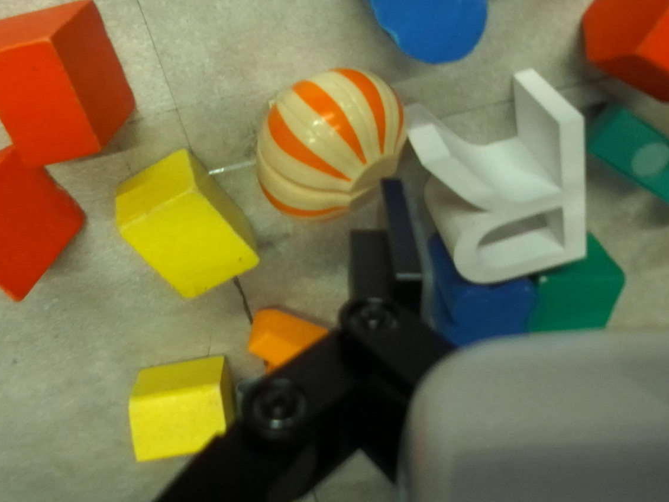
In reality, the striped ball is 5 cm wide.
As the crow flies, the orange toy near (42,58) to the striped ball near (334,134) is 9 cm.
